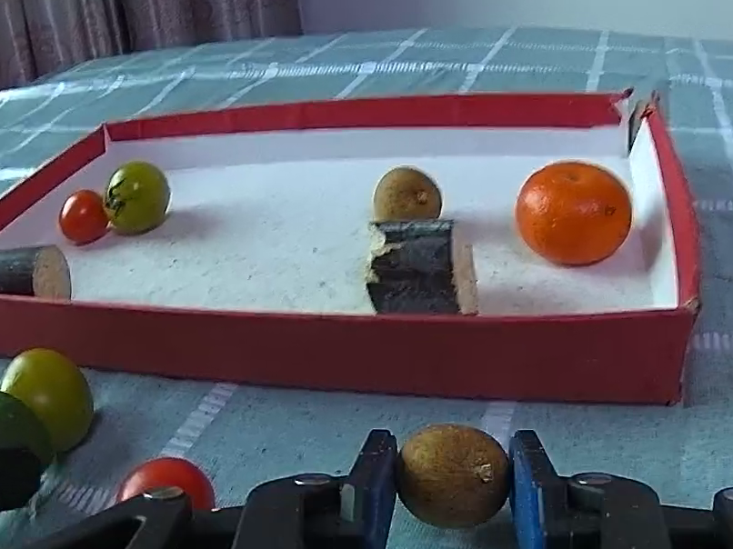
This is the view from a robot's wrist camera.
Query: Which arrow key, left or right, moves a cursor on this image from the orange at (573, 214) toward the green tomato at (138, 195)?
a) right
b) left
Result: b
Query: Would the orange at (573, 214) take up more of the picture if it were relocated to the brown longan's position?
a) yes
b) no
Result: a
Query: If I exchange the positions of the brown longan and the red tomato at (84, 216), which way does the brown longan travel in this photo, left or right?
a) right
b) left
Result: b
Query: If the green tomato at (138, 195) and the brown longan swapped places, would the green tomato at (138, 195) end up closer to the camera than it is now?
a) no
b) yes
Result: b
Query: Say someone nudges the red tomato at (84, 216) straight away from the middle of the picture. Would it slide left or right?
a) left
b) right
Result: a
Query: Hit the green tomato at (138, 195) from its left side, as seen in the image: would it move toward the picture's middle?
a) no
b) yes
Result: b
